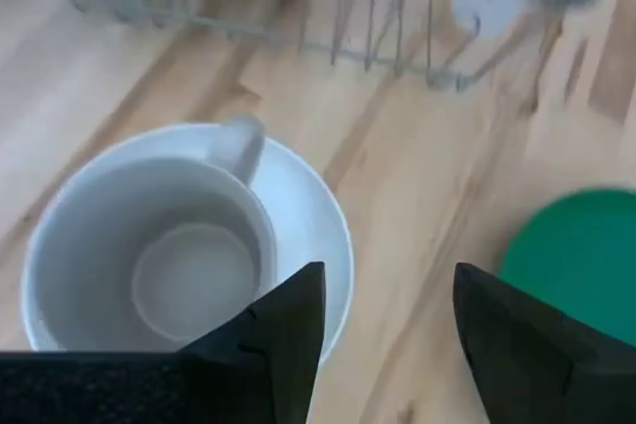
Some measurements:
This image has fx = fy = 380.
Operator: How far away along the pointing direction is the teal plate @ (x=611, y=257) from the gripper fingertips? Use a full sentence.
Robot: The teal plate @ (x=611, y=257) lies ahead of the gripper tips, along the gripper axis, by 0.190 m.
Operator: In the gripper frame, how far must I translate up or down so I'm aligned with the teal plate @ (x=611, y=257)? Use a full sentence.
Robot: The TCP, moving up or down in the end effector's frame to center on the teal plate @ (x=611, y=257), needs to go 0.086 m down.
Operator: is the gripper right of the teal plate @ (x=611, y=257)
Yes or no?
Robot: no
